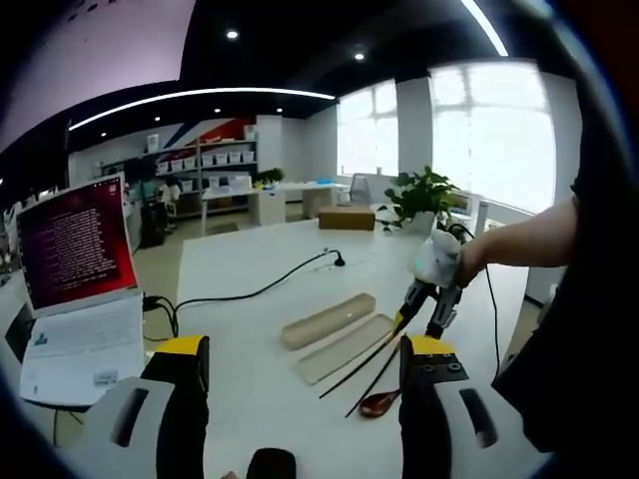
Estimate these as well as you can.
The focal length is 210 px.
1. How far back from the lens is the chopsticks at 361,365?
About 13.1 inches.
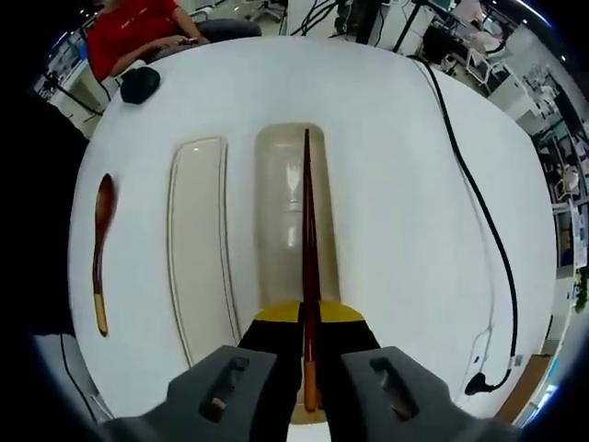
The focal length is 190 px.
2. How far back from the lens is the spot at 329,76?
About 7.4 inches.
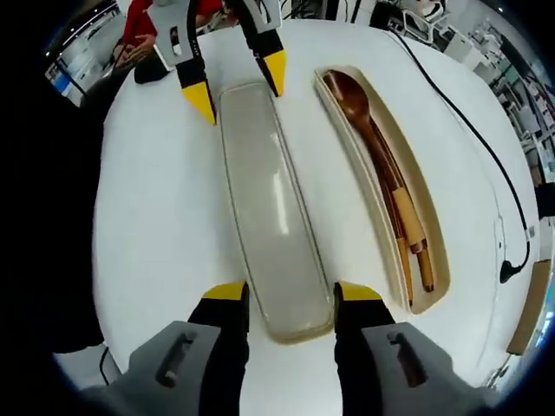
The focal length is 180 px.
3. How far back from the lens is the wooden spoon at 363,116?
About 5.5 inches.
